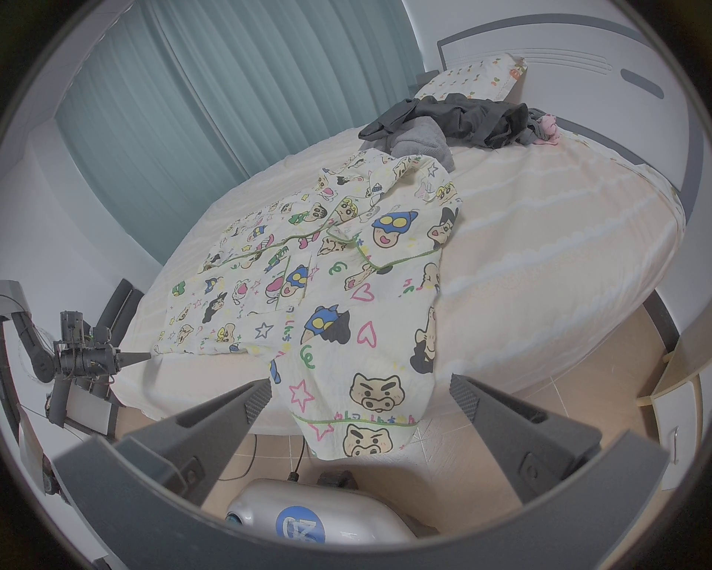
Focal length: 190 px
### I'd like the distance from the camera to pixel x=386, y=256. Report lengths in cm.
Around 20.3 cm

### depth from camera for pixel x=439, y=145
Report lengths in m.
Around 0.272 m

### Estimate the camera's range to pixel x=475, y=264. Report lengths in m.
Around 0.174 m

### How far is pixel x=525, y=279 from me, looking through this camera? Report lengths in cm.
Around 14.5 cm

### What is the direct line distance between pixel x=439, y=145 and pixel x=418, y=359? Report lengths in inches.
Around 13.5 in

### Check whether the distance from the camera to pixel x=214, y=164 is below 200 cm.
Yep

